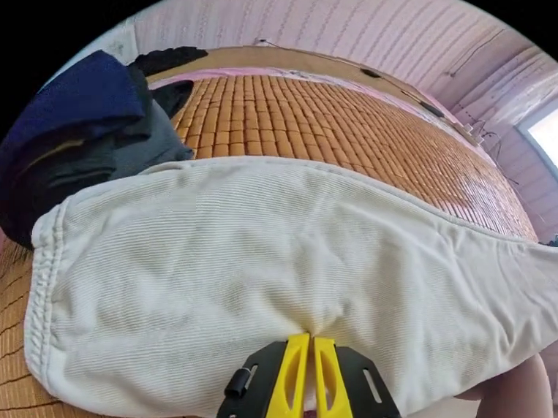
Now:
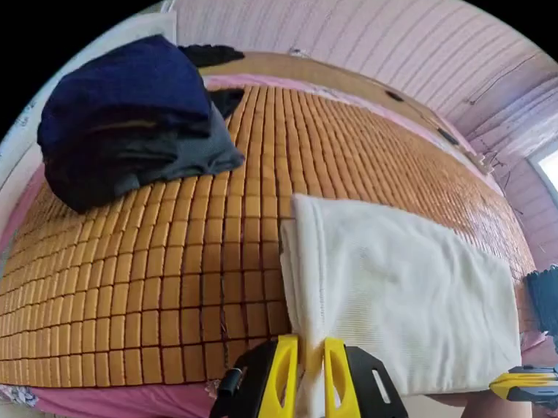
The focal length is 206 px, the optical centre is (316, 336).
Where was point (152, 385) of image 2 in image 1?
out of view
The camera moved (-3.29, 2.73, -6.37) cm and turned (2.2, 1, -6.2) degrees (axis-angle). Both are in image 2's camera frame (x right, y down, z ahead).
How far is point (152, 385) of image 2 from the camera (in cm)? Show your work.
Same point in image 1: out of view, so can't triangulate
Depth by eye: about 19.8 cm
